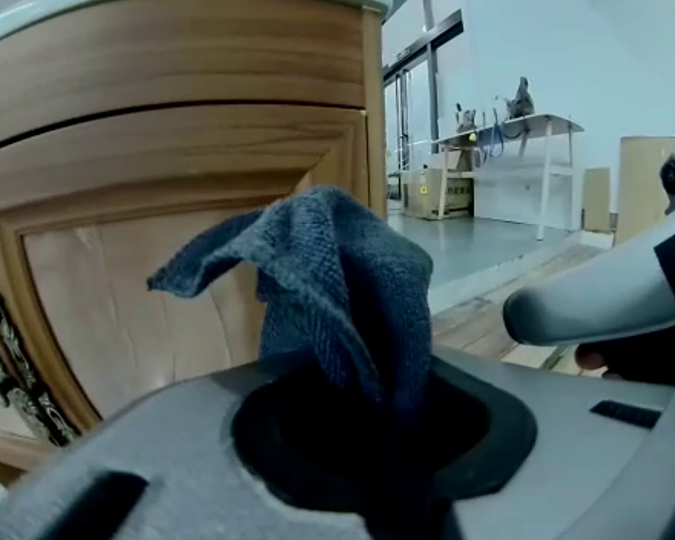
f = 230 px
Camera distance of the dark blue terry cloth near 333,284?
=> 7.6 cm
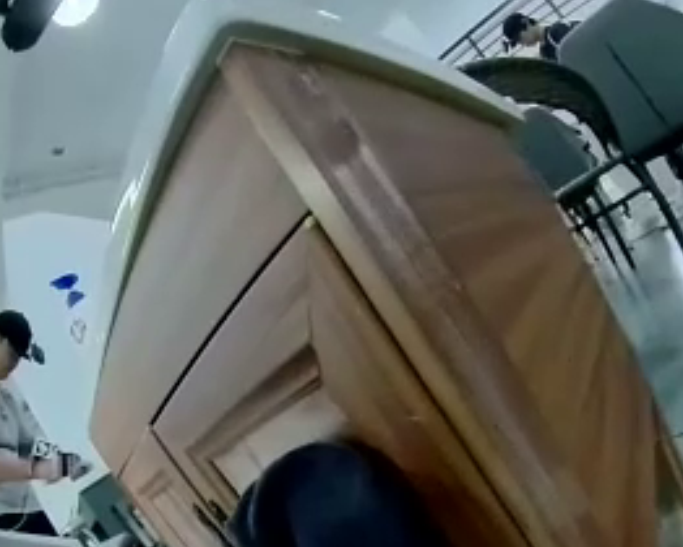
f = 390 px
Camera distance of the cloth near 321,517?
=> 14.0 cm
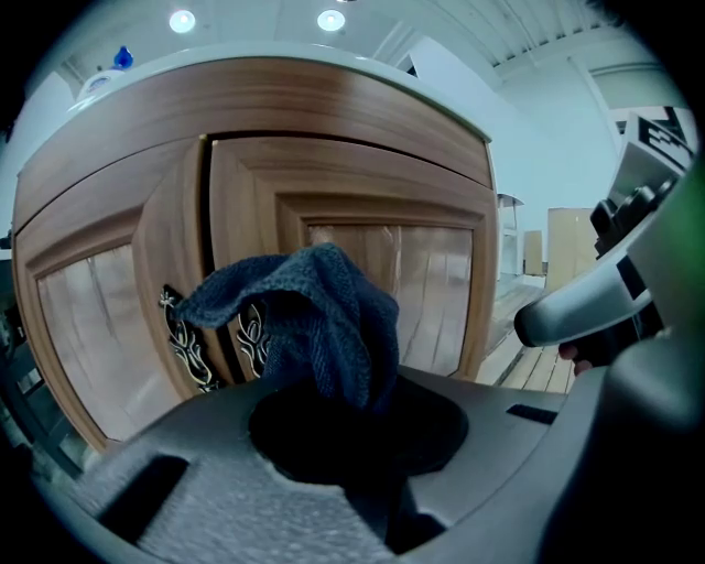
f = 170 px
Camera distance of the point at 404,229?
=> 11.7 cm
